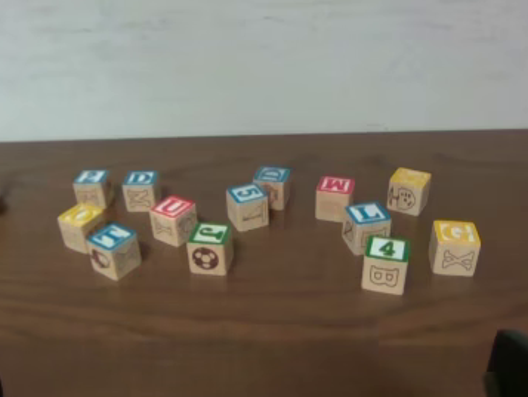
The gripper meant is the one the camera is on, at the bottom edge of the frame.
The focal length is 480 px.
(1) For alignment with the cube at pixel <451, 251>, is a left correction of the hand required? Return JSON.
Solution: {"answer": false}
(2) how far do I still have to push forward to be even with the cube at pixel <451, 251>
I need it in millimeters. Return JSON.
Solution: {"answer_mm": 239}
